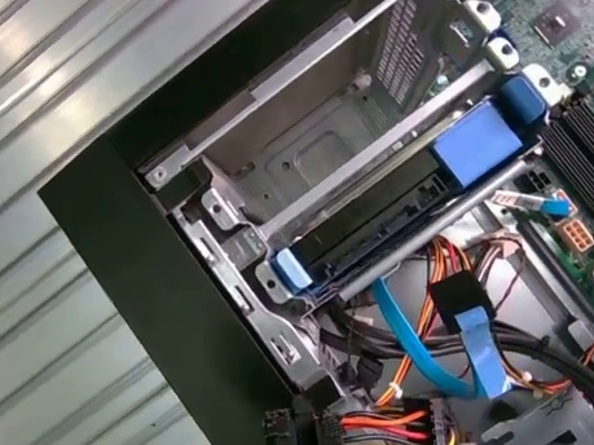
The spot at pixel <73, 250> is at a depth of 364 mm.
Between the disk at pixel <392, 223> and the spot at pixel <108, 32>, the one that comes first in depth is the disk at pixel <392, 223>.
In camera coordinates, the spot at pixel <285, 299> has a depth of 194 mm.
